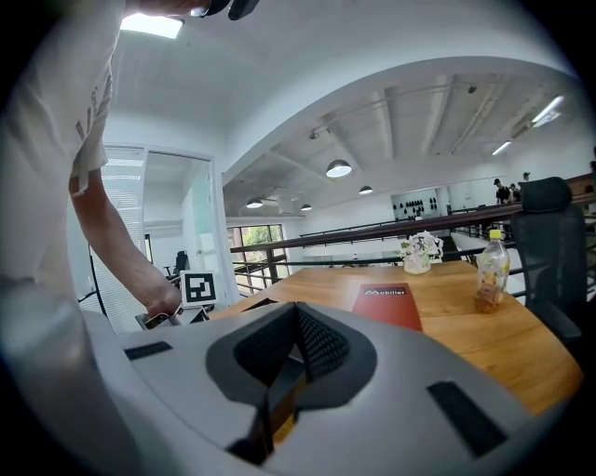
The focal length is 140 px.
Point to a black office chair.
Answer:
(548, 243)

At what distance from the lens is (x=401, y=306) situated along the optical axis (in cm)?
30.2

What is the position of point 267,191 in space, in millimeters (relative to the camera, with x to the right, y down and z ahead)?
(-1239, -1780, 5374)

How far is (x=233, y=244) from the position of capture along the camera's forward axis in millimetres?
5802

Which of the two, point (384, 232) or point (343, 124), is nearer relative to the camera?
point (384, 232)

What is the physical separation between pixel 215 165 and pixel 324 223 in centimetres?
550.0

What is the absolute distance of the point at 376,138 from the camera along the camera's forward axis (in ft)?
11.234

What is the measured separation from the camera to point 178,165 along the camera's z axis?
157.8cm

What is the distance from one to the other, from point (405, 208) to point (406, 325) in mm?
6726

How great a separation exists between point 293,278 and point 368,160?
5.599 metres

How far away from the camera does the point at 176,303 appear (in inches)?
6.85

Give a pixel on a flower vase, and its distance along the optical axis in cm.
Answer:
(419, 251), 49.0 cm

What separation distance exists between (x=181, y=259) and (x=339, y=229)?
6.163 metres

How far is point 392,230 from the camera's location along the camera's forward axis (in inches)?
31.75

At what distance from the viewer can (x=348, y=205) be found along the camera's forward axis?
19.717 feet

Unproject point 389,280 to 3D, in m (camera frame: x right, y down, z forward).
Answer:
(0.397, 0.191, 0.539)

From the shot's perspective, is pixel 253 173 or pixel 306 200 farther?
pixel 306 200

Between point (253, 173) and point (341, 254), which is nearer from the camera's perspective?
point (253, 173)

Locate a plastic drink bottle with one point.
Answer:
(490, 270)

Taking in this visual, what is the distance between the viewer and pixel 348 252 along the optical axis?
586.6cm
